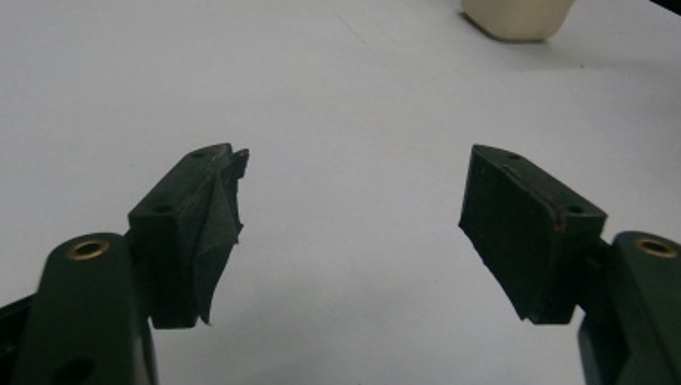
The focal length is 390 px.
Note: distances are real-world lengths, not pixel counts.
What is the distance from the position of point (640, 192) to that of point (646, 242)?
208mm

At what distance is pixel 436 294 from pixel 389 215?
0.145ft

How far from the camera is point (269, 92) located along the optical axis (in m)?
0.245

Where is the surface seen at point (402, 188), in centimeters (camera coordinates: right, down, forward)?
(3.2, -0.2, 20.3)

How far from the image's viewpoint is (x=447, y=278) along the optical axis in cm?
16.8

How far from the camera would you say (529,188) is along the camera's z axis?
0.087m

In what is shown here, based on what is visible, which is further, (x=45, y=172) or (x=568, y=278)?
(x=45, y=172)

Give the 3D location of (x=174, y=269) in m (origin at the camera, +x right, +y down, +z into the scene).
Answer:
(-0.033, 0.015, 0.076)

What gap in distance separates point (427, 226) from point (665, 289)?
12.5cm

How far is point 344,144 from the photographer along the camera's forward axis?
0.222 metres

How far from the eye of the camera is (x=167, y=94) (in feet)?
0.739

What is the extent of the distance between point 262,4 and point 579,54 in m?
0.308

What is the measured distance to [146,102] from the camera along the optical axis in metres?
0.216

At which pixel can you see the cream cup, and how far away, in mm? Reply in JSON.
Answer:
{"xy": [522, 8], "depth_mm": 343}

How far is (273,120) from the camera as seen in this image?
0.738 ft

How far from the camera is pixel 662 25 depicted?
0.502 m

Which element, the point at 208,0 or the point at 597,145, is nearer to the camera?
the point at 597,145

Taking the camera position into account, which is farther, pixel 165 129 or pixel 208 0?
pixel 208 0
